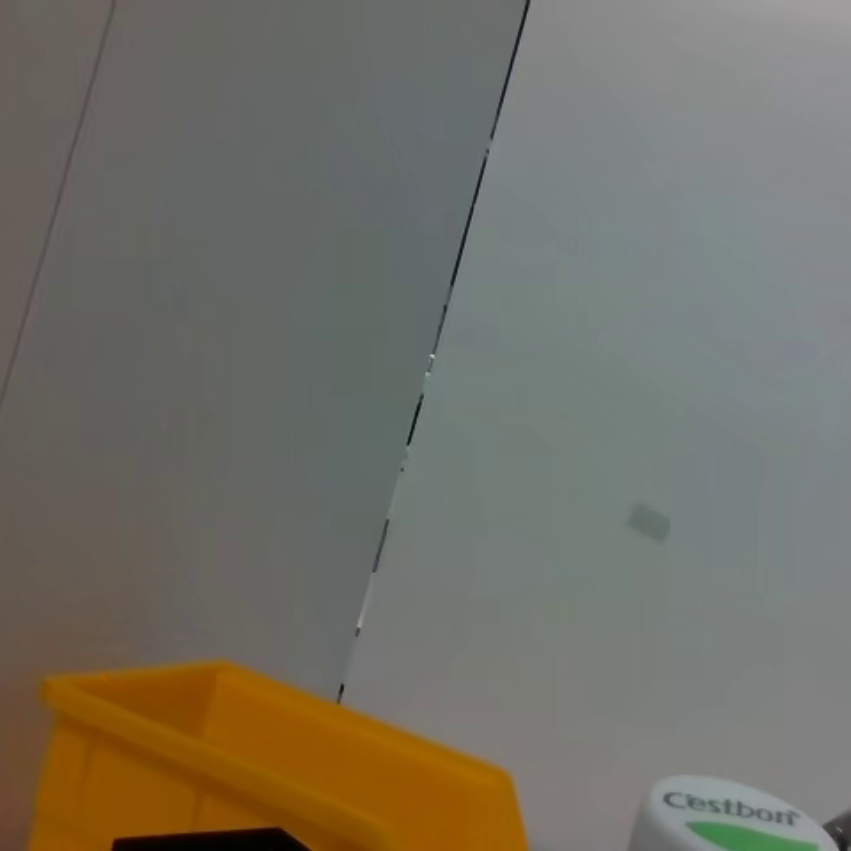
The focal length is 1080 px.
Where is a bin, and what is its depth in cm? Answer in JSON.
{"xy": [181, 749], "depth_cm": 45.6}
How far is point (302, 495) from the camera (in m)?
0.723
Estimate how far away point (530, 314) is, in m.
0.831
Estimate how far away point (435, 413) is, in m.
0.842
